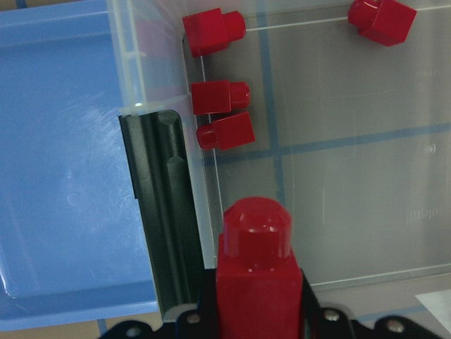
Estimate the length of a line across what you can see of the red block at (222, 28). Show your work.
True span: about 5.9 cm
Edges: (186, 38), (244, 22)
Span in pixels = sqrt((244 - 186)^2 + (38 - 22)^2) = 60 px
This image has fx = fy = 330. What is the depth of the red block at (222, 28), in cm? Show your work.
Depth = focal length * true span / span in pixels = 330 * 5.9 / 60 = 32.5 cm
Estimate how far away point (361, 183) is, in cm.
40.1
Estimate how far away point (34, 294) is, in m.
0.415
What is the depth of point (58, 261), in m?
0.407
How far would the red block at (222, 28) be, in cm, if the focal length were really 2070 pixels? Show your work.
Depth = focal length * true span / span in pixels = 2070 * 5.9 / 60 = 203.6 cm
